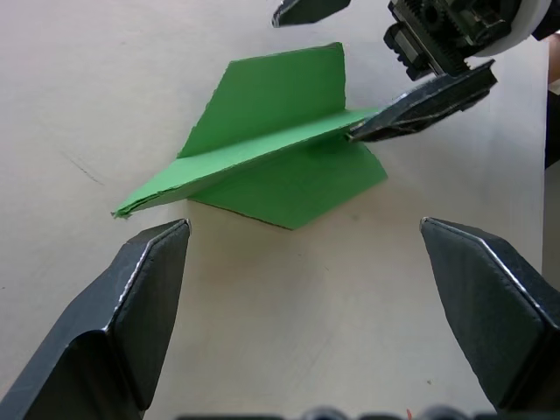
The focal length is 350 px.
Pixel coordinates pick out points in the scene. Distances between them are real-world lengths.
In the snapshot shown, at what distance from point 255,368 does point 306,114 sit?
118 mm

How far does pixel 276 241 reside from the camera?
5.88 inches

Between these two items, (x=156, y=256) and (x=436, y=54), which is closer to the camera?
(x=156, y=256)

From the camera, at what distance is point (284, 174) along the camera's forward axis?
167 mm

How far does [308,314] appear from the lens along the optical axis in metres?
0.14

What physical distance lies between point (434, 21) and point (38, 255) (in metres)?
0.20

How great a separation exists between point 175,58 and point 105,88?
4.4 cm

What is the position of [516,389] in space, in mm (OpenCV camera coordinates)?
(44, 34, 64)

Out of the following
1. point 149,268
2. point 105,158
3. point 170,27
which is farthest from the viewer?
point 170,27

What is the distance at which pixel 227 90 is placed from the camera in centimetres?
14.8

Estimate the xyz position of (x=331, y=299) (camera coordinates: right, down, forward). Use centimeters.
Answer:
(2.1, 3.8, 14.6)

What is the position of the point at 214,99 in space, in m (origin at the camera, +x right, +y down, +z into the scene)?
(-0.028, -0.047, 0.146)

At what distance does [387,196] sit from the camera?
184 mm

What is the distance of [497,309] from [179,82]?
6.50 inches

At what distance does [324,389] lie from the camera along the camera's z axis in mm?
127

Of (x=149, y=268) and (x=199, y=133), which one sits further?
(x=199, y=133)

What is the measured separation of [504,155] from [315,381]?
205mm

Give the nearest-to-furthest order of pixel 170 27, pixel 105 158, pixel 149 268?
pixel 149 268, pixel 105 158, pixel 170 27

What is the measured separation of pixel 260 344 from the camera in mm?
126

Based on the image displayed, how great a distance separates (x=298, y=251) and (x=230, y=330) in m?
0.04

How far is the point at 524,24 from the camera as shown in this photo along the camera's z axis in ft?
0.53

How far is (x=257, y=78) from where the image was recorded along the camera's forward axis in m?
0.15

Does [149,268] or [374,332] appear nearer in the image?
[149,268]
